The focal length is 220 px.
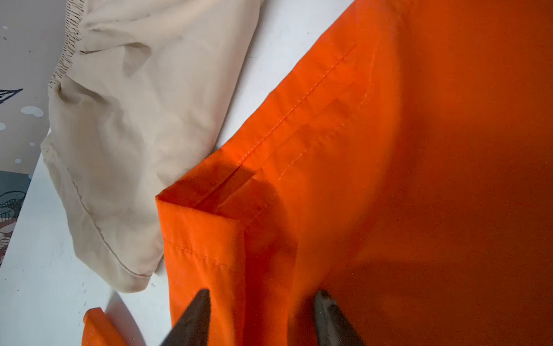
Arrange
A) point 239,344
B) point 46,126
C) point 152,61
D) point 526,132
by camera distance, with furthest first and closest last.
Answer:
point 46,126 → point 152,61 → point 239,344 → point 526,132

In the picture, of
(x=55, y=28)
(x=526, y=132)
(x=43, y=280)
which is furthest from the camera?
(x=55, y=28)

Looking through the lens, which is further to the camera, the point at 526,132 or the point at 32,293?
the point at 32,293

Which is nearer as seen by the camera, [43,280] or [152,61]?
[152,61]

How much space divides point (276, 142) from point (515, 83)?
9.5 cm

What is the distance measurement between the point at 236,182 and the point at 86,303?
215mm

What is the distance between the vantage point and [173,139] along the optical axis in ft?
0.481

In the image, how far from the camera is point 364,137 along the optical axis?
0.332 ft

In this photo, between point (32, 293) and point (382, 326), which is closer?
point (382, 326)

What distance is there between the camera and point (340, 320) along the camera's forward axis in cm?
7.6

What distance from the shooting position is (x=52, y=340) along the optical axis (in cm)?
23.2

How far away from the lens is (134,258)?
0.147 m

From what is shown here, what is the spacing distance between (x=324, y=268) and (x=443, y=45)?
0.096 meters

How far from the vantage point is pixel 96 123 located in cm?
19.8

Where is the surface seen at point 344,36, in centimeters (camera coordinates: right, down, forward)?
(3.5, -6.6, 11.9)

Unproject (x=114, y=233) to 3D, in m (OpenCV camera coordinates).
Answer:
(-0.117, 0.041, 0.153)

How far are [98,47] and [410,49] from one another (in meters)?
0.260

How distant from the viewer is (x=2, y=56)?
1.058 ft

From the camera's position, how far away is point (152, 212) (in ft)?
0.494

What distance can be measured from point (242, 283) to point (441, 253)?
0.083 m

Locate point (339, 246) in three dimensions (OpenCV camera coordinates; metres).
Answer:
(0.025, 0.028, 0.095)

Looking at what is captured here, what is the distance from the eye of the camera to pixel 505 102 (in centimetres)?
8.3

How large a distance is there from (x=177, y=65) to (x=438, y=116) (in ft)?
0.505
